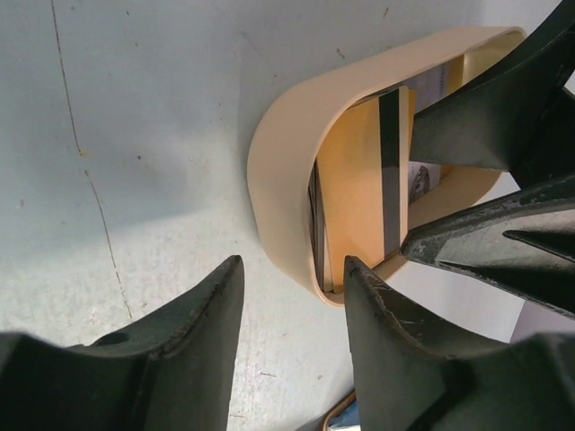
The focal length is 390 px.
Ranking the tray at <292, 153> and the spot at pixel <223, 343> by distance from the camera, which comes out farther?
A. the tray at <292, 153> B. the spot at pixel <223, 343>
A
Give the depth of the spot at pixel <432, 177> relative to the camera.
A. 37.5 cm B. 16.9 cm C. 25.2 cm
C
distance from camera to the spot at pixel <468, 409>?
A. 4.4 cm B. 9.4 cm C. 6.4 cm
A
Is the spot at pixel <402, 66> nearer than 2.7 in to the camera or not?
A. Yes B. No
B
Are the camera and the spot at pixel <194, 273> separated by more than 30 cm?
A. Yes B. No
B
